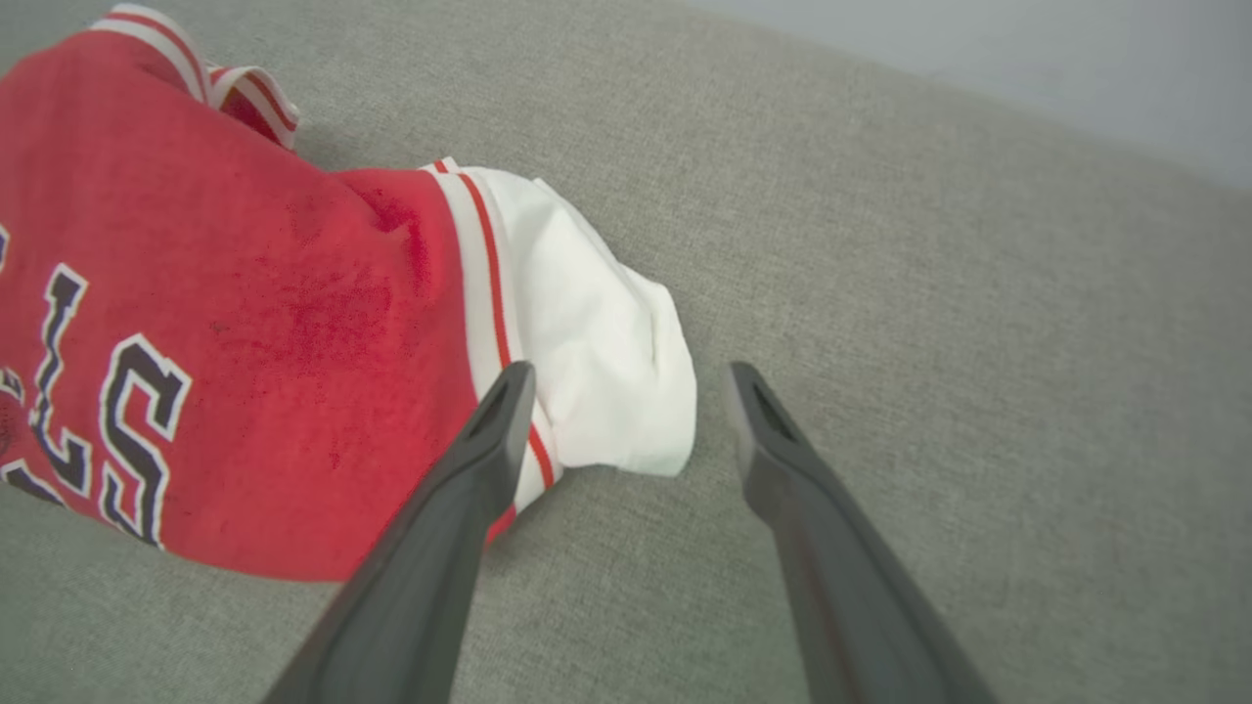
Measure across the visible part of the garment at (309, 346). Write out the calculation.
Physical size ≈ 12.6 cm
Edges: (214, 563), (387, 170)
Size in the image = sqrt((387 - 214)^2 + (563 - 170)^2) = 429 px
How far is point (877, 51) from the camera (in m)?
0.372
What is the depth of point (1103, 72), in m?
0.321
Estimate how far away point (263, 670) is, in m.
0.139
